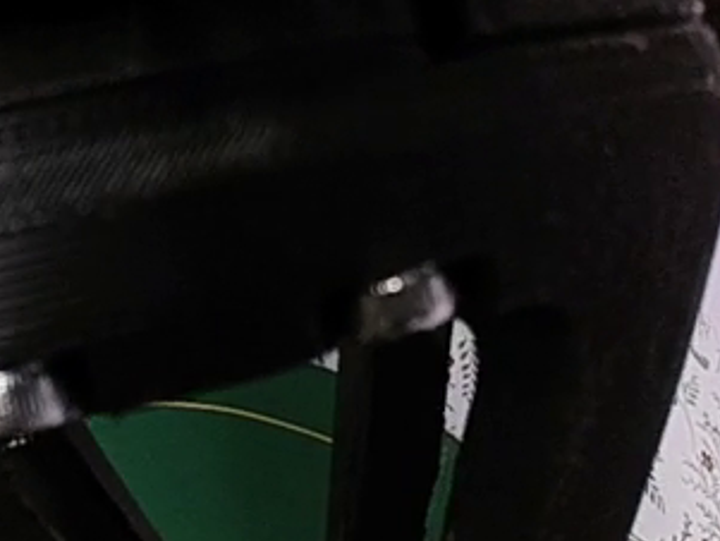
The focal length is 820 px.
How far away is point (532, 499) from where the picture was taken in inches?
2.06

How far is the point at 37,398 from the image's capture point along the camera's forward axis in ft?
0.134

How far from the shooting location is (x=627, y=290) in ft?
0.158

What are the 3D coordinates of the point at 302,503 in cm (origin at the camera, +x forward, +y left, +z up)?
(33.6, 2.4, -9.9)

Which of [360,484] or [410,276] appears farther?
[360,484]

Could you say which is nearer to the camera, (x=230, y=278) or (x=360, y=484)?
(x=230, y=278)

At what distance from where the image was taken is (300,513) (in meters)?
0.333

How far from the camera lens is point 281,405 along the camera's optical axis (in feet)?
1.172

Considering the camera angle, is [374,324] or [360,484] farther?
[360,484]

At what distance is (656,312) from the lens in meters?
0.049

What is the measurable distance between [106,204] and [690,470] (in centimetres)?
53.2

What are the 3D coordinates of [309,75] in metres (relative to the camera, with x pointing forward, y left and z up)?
(0.039, 0.002, 0.010)

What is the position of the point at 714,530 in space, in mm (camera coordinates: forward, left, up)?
(480, -231, -169)

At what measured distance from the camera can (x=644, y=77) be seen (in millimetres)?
43

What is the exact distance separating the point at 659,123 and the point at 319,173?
0.065 feet

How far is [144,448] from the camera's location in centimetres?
31.1

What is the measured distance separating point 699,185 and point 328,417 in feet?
1.086

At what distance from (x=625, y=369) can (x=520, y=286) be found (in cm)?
1.0

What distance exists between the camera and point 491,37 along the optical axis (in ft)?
0.135

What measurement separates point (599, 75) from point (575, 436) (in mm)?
23

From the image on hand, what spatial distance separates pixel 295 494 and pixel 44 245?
1.035 ft
